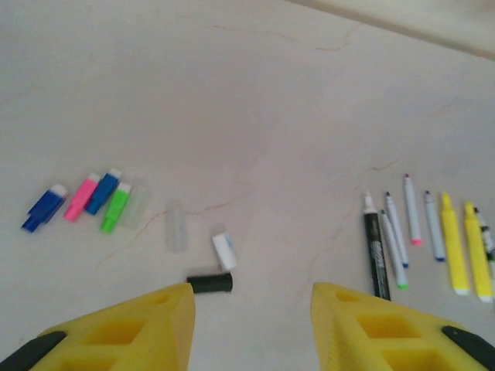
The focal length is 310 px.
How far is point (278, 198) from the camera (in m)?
0.312
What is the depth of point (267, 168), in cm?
31.8
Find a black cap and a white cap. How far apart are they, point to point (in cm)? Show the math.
Black cap: at (215, 282), depth ≈ 25.5 cm
White cap: at (222, 243), depth ≈ 26.8 cm
Difference in the image plane ≈ 3.1 cm
Depth difference = 26.8 − 25.5 = 1.3 cm
Straight-line distance = √(difference in the image plane² + depth difference²) = √(3.1² + 1.3²) = 3.4 cm
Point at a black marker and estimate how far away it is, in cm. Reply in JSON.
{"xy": [375, 247], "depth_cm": 32.0}
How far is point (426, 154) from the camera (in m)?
0.405
